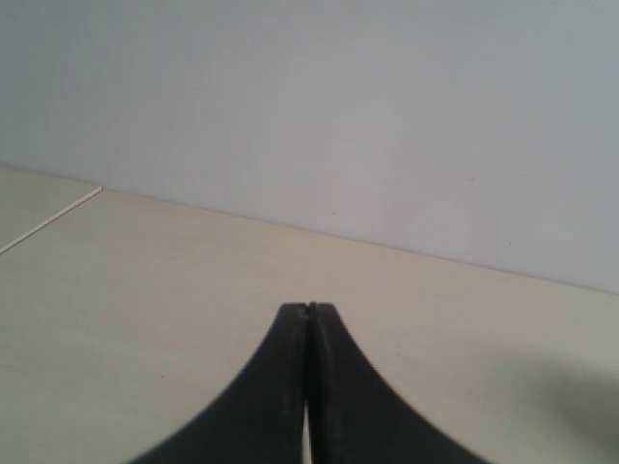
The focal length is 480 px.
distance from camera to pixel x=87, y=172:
28in
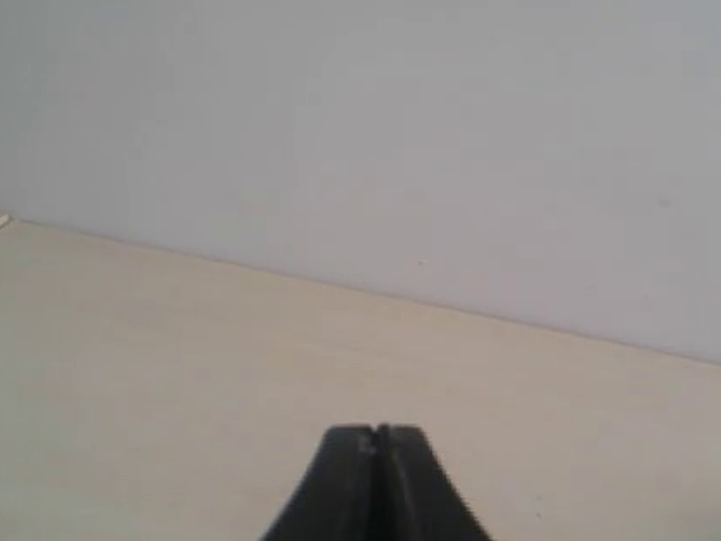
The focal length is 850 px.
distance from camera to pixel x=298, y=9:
24in
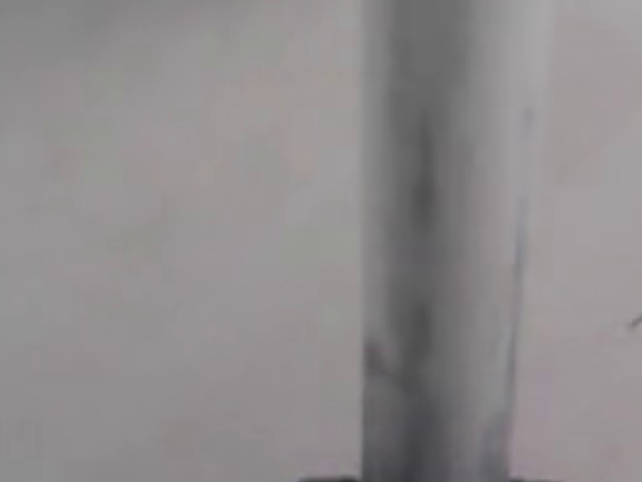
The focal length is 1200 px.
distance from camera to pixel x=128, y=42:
12in
